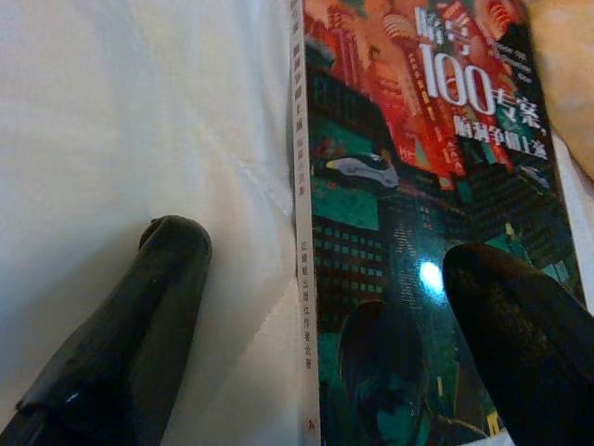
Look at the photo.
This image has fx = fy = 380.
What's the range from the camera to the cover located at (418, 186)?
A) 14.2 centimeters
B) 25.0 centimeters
A
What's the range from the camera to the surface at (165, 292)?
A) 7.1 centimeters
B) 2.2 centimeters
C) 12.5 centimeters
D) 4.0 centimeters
A
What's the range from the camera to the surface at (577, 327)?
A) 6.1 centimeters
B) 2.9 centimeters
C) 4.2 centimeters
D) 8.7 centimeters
A
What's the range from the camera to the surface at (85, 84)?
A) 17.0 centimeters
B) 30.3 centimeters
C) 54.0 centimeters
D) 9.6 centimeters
D
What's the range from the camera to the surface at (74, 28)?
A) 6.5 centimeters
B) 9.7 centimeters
B
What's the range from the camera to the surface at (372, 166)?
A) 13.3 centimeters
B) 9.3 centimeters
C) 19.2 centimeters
A
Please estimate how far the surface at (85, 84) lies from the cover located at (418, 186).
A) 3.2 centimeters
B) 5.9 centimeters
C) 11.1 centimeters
C
